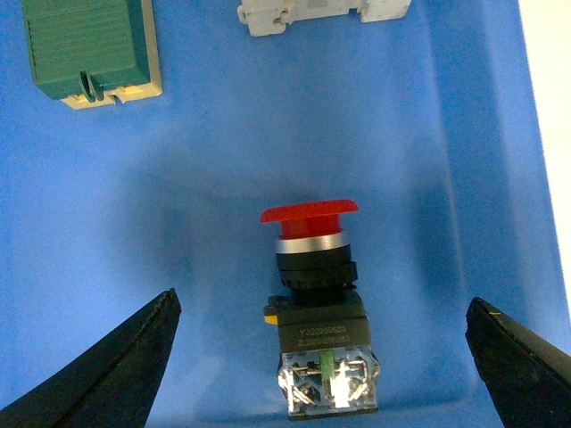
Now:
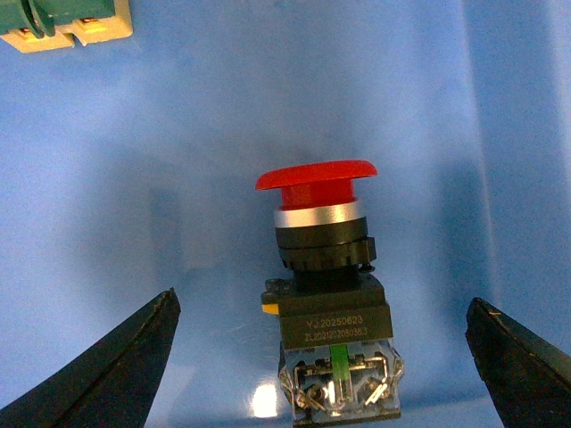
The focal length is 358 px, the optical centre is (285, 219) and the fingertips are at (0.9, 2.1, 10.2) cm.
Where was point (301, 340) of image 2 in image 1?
[295, 345]
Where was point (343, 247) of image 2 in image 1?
[329, 269]
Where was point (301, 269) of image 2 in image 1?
[296, 287]
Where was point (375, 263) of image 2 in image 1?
[356, 282]
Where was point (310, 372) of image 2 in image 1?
[303, 372]
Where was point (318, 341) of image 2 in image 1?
[309, 346]
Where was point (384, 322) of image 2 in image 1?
[363, 331]
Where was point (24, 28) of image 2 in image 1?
[80, 93]
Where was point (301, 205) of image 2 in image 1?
[296, 235]
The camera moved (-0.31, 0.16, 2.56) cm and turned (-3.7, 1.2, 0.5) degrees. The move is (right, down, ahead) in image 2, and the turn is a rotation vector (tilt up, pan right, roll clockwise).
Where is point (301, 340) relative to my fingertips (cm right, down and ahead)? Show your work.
Same point in image 1: (295, 345)
Lens distortion: small
Corrected for the turn = (295, 345) rotated by (3.7, -1.2, -0.5) degrees = (288, 319)
Shift in y = 319 - 340 = -21 px
Pixels from centre = 319 - 219 = 100 px
Depth = (focal length * move down - pixels from centre * move ahead) / shift = (358 * 0.16 - 100 * 2.56) / (-21) = (57.28 - 256) / (-21) = -198.72 / (-21) = 9.5 cm
Right of the camera = (x - centre x) * depth / focal length = (301 - 285) * 9.5 / 358 = 0.4 cm
Down from the camera = (y - centre y) * depth / focal length = (340 - 219) * 9.5 / 358 = 3.2 cm
From the fingertips = (right, down, depth) - fingertips = (0.4, 3.2, 9.5) - (0.9, 2.1, 10.2) = (-0.5, 1.1, -0.7) cm
Would the fingertips close on that exact spot? yes
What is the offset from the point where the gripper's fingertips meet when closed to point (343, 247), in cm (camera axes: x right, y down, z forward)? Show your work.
Same point in image 1: (329, 269)
Lens distortion: small
Corrected for the turn = (329, 269) rotated by (3.7, -1.2, -0.5) degrees = (321, 245)
Shift in x = 321 - 343 = -22 px
Pixels from centre = 321 - 285 = 36 px
Depth = (focal length * move right - pixels from centre * move ahead) / shift = (358 * (-0.31) - 36 * 2.56) / (-22) = (-110.98 - 92.16) / (-22) = -203.14 / (-22) = 9.2 cm
Right of the camera = (x - centre x) * depth / focal length = (343 - 285) * 9.2 / 358 = 1.5 cm
Down from the camera = (y - centre y) * depth / focal length = (247 - 219) * 9.2 / 358 = 0.7 cm
From the fingertips = (right, down, depth) - fingertips = (1.5, 0.7, 9.2) - (0.9, 2.1, 10.2) = (0.6, -1.4, -1.0) cm
Would the fingertips close on that exact spot? maybe
